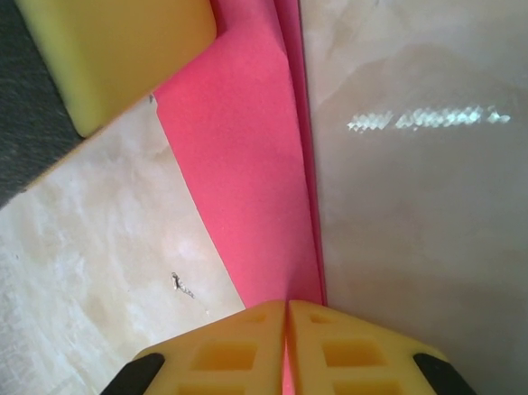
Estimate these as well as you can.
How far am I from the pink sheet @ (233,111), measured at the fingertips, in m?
~0.055m
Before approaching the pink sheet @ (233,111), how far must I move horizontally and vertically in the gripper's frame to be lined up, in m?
0.015m left and 0.050m up
